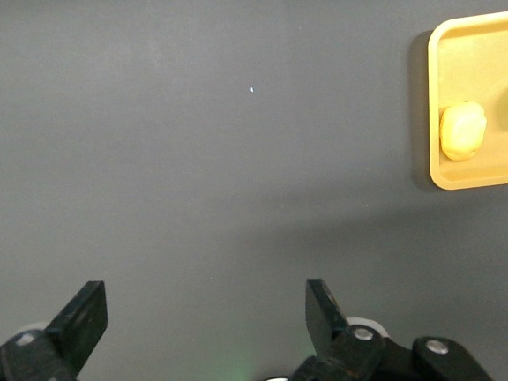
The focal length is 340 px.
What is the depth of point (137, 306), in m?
0.64
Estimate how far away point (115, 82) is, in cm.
56.0
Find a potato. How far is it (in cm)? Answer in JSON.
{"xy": [462, 131], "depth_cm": 51.6}
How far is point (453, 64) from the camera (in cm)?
53.8
